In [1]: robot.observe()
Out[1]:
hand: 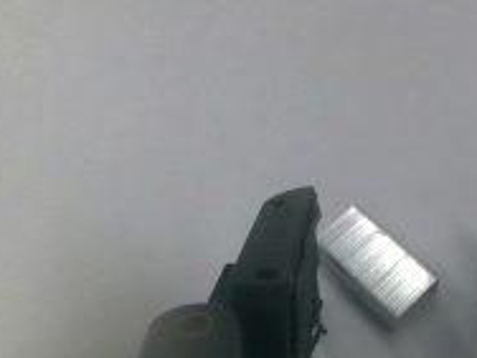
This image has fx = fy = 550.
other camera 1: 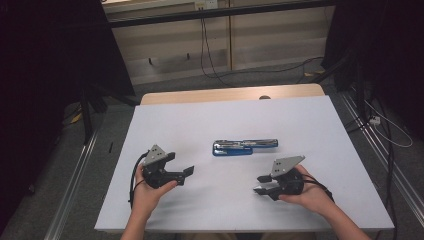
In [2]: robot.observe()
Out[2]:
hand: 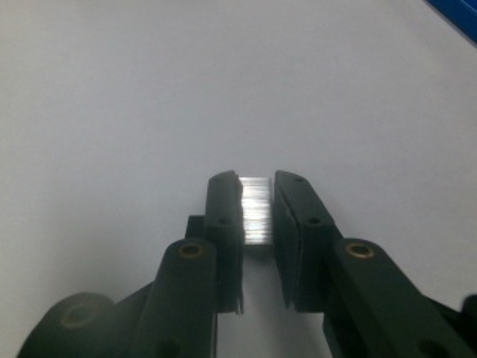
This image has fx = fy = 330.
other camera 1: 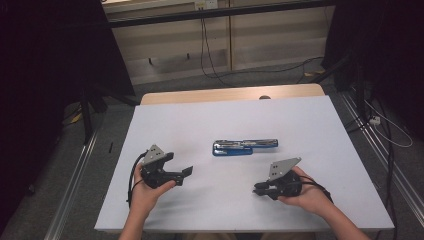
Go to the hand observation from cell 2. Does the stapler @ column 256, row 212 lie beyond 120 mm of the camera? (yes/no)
No.
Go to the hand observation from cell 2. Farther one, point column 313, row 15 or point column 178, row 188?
point column 313, row 15
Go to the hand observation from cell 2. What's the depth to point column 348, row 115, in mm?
136
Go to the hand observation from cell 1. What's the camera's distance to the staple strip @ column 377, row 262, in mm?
110
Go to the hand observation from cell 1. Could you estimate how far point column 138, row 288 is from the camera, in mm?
126
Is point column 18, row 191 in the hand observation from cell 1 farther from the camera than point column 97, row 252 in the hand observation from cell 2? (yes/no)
Yes.
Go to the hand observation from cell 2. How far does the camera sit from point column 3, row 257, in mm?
111
